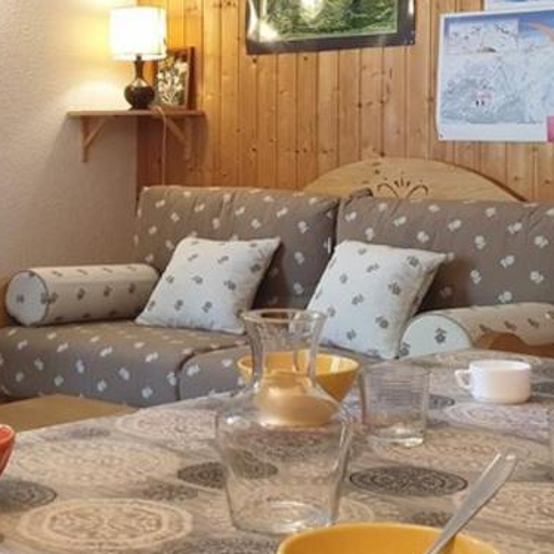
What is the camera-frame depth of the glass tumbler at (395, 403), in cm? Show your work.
Edges: (395, 360), (395, 446)
Actual size across the view ≈ 10.3 cm
Apparent size = 446 - 360 = 86 px
Focal length ≈ 1220 px
Distance from the camera = focal length * actual size / apparent size = 1220 * 10.3 / 86 = 146.1 cm
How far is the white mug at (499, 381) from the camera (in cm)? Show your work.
Edges: (454, 376), (533, 378)
Actual size across the view ≈ 10.6 cm
Apparent size = sqrt((533 - 454)^2 + (378 - 376)^2) = 79 px
Distance from the camera = focal length * actual size / apparent size = 1220 * 10.6 / 79 = 163.7 cm
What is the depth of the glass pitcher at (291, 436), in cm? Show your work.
Edges: (283, 309), (283, 535)
Actual size across the view ≈ 20.7 cm
Apparent size = 535 - 309 = 226 px
Distance from the camera = focal length * actual size / apparent size = 1220 * 20.7 / 226 = 111.7 cm
